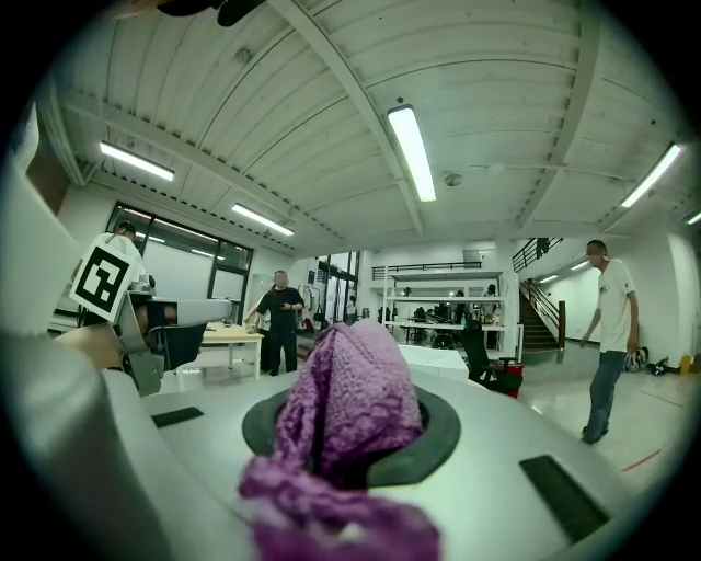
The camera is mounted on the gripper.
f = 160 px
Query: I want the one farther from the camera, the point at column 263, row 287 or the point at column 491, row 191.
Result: The point at column 263, row 287
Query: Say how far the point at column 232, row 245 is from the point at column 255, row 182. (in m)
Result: 2.3 m
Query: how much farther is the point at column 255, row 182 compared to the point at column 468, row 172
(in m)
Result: 0.4 m
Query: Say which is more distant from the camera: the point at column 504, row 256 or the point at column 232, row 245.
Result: The point at column 232, row 245
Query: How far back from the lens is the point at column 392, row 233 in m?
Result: 3.4 m
